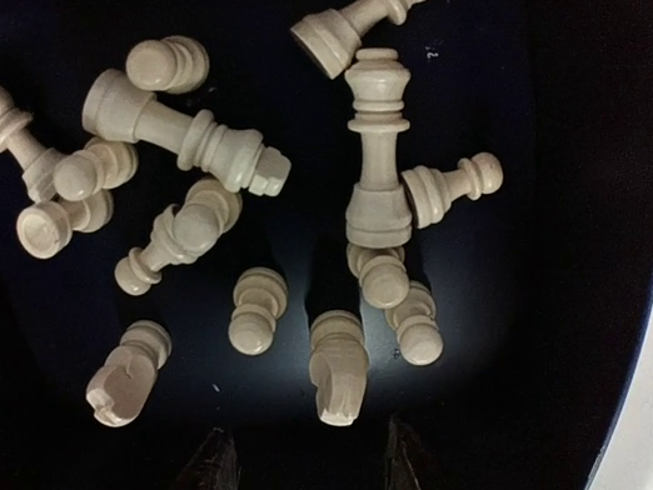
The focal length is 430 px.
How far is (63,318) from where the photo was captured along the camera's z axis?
0.429 feet

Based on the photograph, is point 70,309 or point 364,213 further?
point 70,309

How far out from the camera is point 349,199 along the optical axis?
0.119 meters

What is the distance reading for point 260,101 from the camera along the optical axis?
0.355ft

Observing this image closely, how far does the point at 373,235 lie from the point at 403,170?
23 mm

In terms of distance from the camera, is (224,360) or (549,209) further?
(224,360)

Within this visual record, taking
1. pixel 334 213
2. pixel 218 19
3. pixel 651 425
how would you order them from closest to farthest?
1. pixel 218 19
2. pixel 334 213
3. pixel 651 425

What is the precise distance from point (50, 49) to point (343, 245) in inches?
4.16

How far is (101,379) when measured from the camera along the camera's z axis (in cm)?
10.2

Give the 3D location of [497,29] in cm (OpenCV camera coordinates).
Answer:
(4.7, -5.8, 10.1)

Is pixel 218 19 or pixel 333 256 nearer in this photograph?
pixel 218 19

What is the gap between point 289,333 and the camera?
134 millimetres

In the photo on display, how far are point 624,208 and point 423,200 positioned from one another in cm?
4.9

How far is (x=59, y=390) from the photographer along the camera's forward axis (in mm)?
142

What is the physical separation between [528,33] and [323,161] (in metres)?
0.069

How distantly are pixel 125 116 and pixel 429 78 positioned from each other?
7.9 centimetres

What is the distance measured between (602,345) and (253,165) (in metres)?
0.093

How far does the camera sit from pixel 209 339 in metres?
0.134

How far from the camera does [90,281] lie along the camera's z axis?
0.126 meters

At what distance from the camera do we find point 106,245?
12.2 centimetres

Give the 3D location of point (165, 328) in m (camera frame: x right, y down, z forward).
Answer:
(-0.052, 0.028, 0.133)

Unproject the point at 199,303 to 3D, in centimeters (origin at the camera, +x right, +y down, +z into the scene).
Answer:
(-3.9, 1.8, 12.9)

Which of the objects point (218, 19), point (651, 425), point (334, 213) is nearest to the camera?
point (218, 19)
